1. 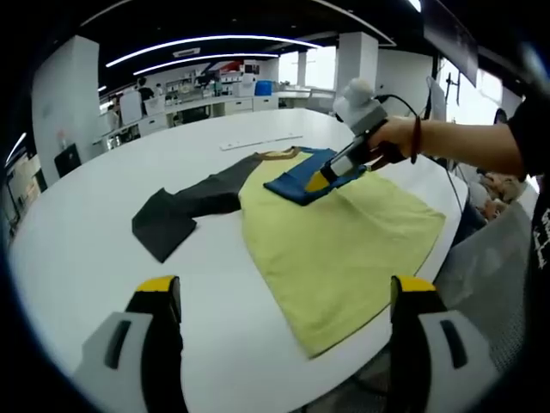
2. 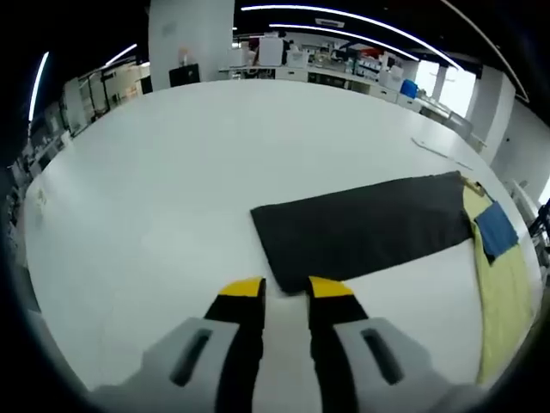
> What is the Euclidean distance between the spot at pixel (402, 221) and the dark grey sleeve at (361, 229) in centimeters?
6.2 cm
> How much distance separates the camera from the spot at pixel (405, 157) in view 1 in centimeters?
22.9 cm
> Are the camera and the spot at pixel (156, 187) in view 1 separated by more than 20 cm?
yes
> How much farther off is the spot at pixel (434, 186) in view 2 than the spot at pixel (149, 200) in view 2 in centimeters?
6.0 cm
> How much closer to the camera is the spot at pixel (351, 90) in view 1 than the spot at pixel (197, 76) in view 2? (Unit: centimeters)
147.3 cm
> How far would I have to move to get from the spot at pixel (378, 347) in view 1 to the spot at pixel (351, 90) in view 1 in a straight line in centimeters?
32.3 cm
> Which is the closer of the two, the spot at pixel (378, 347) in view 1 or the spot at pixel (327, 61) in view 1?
the spot at pixel (378, 347) in view 1
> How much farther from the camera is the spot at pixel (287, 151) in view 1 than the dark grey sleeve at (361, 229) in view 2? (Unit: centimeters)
30.9 cm
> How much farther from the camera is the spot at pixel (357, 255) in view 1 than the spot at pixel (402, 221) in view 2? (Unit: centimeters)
4.4 cm
